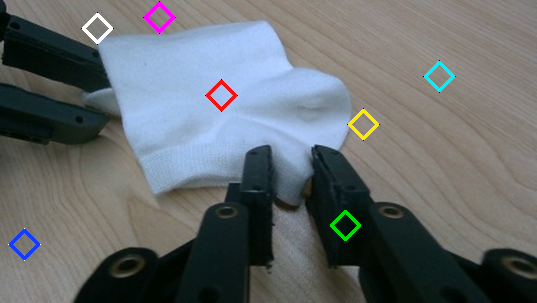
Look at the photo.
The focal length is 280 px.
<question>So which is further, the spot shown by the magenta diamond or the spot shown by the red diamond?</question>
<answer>The spot shown by the magenta diamond</answer>
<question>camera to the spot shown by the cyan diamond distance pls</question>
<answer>137 mm</answer>
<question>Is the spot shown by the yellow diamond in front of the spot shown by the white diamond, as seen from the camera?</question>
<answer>Yes</answer>
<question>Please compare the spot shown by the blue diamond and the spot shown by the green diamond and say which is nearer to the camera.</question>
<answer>The spot shown by the green diamond</answer>
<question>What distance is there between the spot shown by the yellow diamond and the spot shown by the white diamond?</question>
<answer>169 mm</answer>
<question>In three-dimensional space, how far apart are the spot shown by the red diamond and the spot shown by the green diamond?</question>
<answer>62 mm</answer>
